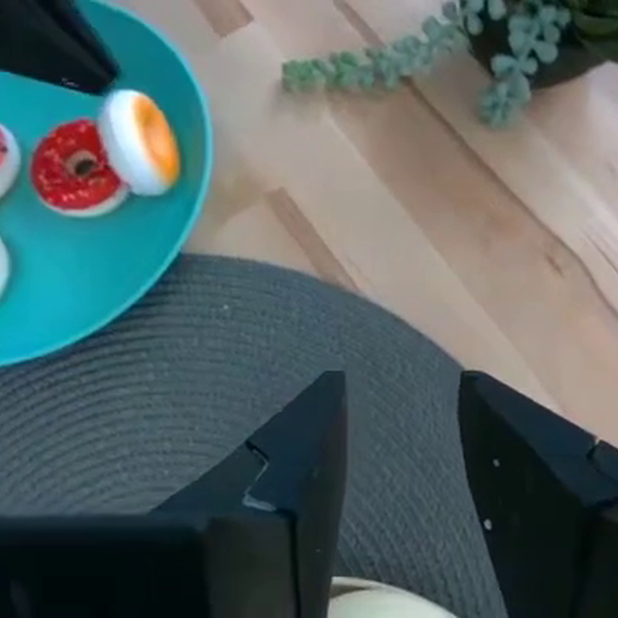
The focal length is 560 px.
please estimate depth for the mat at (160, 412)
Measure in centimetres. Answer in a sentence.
The mat at (160, 412) lies at roughly 25.6 cm from the camera.
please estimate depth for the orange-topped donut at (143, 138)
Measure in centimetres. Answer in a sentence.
The orange-topped donut at (143, 138) lies at roughly 25.0 cm from the camera.
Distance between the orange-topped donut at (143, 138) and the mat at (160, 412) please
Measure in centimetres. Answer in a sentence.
The orange-topped donut at (143, 138) and the mat at (160, 412) sit about 12.5 cm from each other.
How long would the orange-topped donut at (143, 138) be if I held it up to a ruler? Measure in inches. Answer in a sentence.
At its longest, the orange-topped donut at (143, 138) measures roughly 1.9 in.
